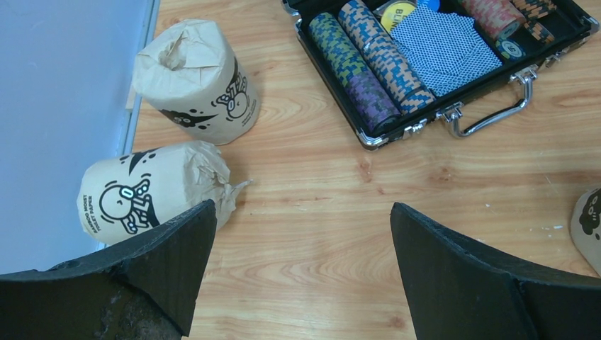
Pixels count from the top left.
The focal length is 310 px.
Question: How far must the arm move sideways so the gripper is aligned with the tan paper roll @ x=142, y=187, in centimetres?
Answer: Best guess: 15.6 centimetres to the left.

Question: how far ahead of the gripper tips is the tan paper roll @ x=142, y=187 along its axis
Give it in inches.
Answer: 3.7 inches along the approach axis.

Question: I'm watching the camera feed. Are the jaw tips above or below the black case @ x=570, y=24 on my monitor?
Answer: The jaw tips appear below the black case @ x=570, y=24 in the shot.

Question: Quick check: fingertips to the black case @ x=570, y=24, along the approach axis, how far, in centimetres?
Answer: About 28.3 centimetres along the axis.

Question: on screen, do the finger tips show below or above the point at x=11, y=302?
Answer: The finger tips appear above the point at x=11, y=302 in the photo.

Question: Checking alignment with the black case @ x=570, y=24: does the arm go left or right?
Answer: Right, no doubt.

